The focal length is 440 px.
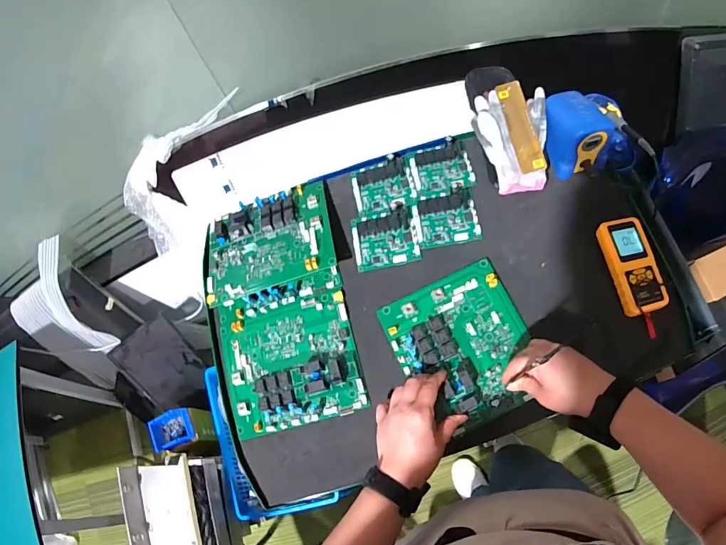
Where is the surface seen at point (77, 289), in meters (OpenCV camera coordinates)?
(-0.875, 0.025, 1.115)

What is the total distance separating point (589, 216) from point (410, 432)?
41.4 centimetres

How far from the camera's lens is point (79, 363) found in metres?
1.245

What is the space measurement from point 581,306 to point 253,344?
1.558 ft

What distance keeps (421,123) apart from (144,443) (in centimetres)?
149.5

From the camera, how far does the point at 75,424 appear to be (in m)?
1.469

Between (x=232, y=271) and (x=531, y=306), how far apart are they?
435 millimetres

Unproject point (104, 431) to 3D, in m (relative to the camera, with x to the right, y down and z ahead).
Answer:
(-1.188, 0.641, 1.602)

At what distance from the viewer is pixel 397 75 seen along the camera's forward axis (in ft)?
2.996

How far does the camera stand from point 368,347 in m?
0.586

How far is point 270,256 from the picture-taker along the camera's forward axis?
634mm

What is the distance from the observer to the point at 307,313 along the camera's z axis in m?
0.625

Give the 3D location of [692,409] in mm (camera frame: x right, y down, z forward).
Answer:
(1002, 416, 1016)

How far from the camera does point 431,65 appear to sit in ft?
3.031

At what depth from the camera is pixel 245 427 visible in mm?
581

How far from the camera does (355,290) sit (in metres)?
0.630
